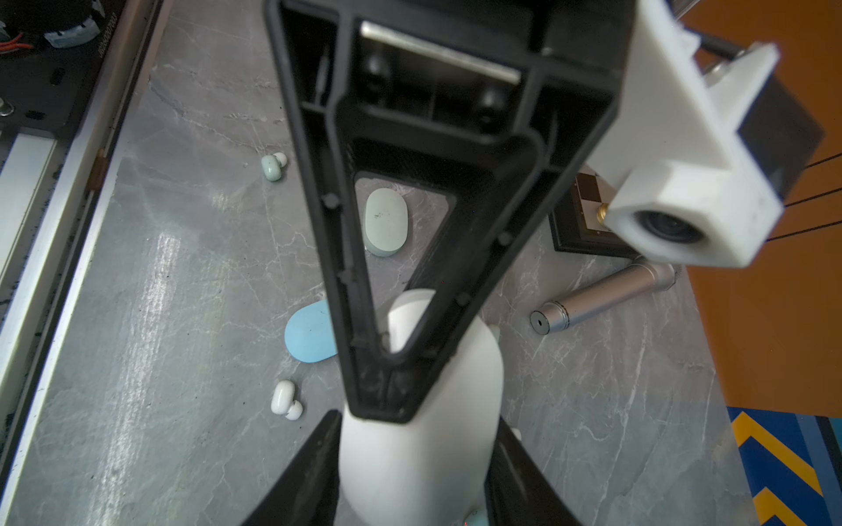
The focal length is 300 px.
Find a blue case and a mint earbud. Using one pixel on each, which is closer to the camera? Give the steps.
Blue case: at (309, 335), depth ≈ 21.9 cm
Mint earbud: at (272, 167), depth ≈ 25.8 cm
Comparison: 21.9 < 25.8
Closer: blue case
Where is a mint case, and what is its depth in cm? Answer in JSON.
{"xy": [385, 220], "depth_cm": 26.8}
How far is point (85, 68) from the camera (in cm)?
23.6
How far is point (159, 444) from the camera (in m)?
0.19
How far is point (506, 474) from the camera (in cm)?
7.0
